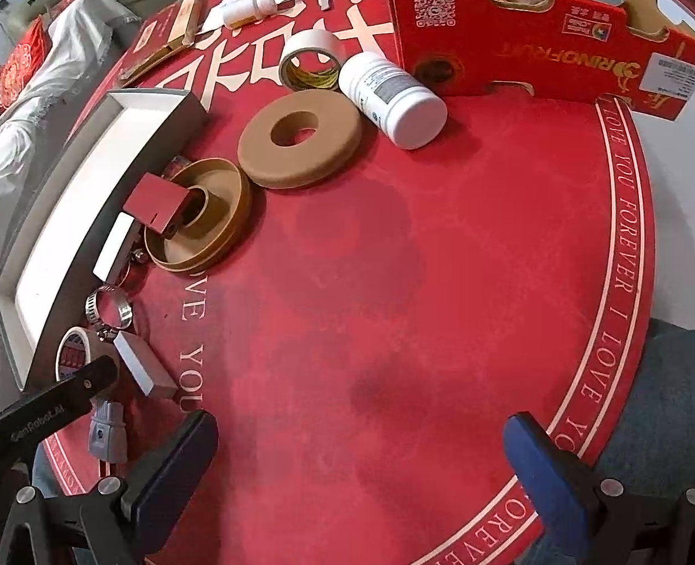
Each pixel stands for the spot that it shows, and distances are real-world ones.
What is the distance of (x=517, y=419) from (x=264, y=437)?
0.408ft

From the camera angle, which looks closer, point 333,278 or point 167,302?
point 333,278

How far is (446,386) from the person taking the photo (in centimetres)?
15.1

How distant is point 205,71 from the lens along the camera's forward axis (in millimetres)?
300

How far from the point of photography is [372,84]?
178 mm

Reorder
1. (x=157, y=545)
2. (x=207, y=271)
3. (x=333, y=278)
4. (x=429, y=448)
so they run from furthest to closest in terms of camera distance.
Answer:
(x=207, y=271)
(x=333, y=278)
(x=429, y=448)
(x=157, y=545)

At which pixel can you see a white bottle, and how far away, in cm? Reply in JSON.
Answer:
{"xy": [394, 99], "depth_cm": 16.9}

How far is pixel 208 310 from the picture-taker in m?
0.193

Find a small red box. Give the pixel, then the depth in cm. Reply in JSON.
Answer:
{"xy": [153, 200], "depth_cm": 20.2}

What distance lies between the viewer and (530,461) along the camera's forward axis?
8.1 cm

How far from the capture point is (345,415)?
0.156 metres

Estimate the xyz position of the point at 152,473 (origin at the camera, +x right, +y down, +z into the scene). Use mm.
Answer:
(-52, 49, 70)

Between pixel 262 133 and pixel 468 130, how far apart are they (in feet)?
0.439

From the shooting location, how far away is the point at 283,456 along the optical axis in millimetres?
156

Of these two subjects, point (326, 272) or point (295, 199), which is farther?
point (295, 199)

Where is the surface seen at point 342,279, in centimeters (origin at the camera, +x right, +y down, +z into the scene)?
(-0.3, -0.2, 18.0)

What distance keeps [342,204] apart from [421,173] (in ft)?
0.164

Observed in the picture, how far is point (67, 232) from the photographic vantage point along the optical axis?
0.266 meters

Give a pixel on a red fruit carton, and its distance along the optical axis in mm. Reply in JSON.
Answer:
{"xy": [539, 44], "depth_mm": 151}
